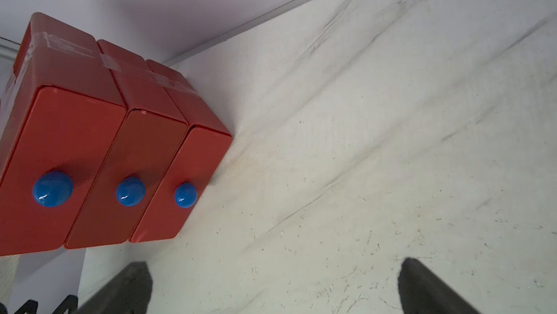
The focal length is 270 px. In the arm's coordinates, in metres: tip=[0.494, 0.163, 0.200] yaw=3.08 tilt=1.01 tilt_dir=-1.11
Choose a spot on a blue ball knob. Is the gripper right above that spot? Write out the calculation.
Blue ball knob: at (186, 195)
Where the gripper would land: (402, 249)
Gap right in the picture ≈ -0.252 m
Gap up in the picture ≈ 0.054 m
Picture right, in the arm's axes = (cos(yaw), sin(yaw)) = (cos(3.08), sin(3.08)) = (-0.998, 0.062)
Picture up, in the arm's axes = (-sin(yaw), cos(yaw)) = (-0.062, -0.998)
Move = gap right × picture right + gap up × picture up = -0.252 × (-0.998, 0.062) + 0.054 × (-0.062, -0.998) = (0.248, -0.070) m
Target = tip + move = (0.494, 0.163) + (0.248, -0.070) = (0.742, 0.093) m
Length of the move = √(0.248² + (-0.070)²) = 0.258 m
Lined up (within 0.02 m)? 0.258 ≥ 0.02, so no
